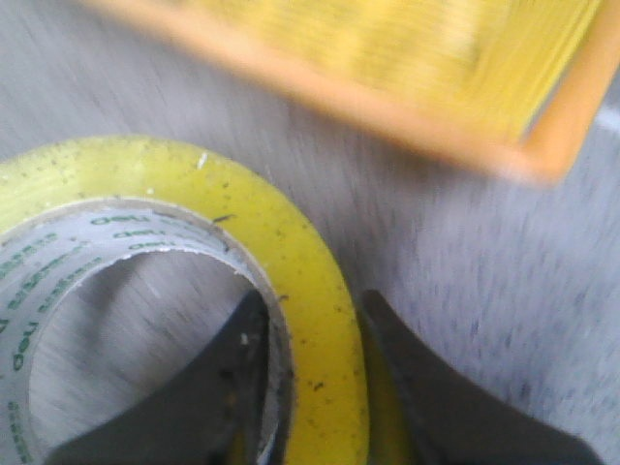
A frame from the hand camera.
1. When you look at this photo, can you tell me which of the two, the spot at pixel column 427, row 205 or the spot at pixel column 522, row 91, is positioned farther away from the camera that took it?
The spot at pixel column 427, row 205.
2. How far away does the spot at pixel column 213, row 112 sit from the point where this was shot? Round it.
Roughly 22 centimetres.
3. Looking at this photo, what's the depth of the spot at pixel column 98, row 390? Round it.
Roughly 19 centimetres.
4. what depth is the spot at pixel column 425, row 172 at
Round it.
Roughly 20 centimetres.
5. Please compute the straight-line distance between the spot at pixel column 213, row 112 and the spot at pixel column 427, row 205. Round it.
Roughly 11 centimetres.
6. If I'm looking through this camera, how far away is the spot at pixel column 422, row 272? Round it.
Roughly 19 centimetres.
